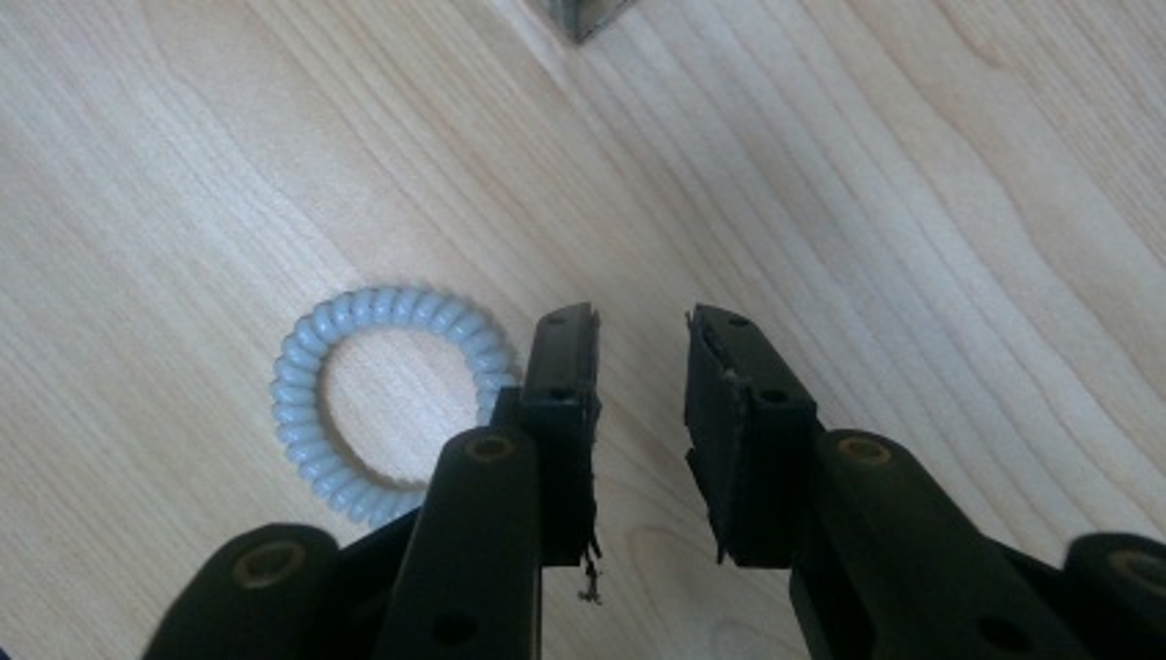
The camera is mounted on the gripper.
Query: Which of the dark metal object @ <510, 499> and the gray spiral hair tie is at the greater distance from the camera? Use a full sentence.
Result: Between the gray spiral hair tie and the dark metal object @ <510, 499>, the one that lies farther from the camera is the gray spiral hair tie.
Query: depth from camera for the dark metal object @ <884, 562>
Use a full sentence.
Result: Along the camera's viewing axis, the dark metal object @ <884, 562> is 2.6 in out.
